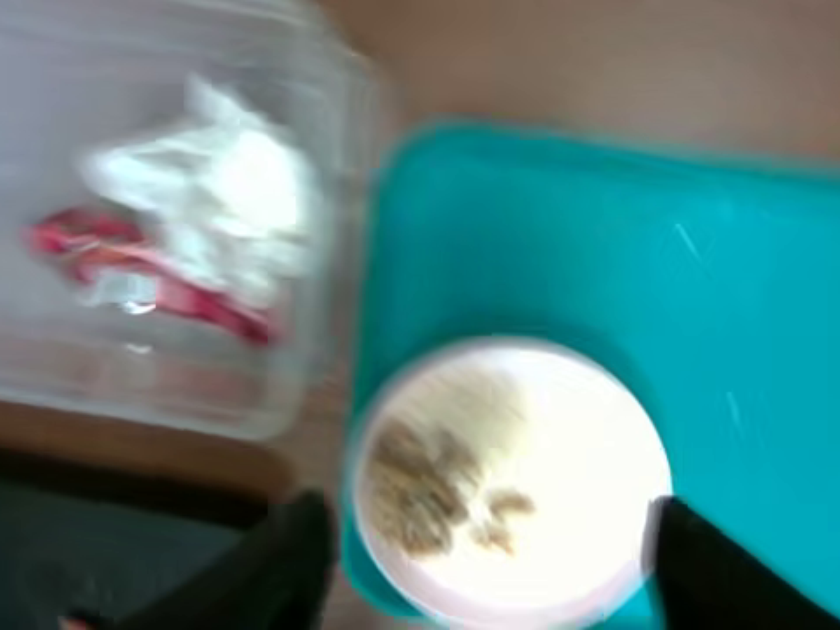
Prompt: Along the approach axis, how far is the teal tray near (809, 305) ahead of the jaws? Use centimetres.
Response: 22.4 cm

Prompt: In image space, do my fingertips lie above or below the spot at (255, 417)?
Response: below

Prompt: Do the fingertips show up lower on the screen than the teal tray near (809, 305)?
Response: yes

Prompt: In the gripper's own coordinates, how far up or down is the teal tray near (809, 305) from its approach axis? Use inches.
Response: 2.6 in down

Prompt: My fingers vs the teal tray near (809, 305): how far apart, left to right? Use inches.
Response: 7.2 in right

